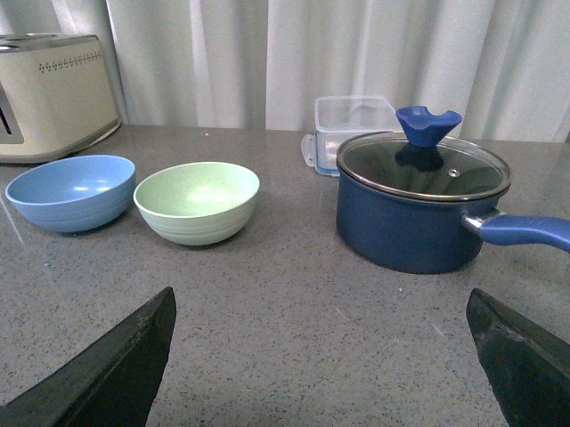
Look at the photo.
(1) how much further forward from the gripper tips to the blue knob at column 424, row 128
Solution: Something like 25.0 centimeters.
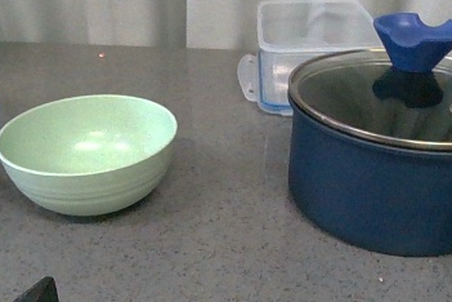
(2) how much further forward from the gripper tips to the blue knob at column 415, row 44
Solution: Something like 25.1 centimeters.
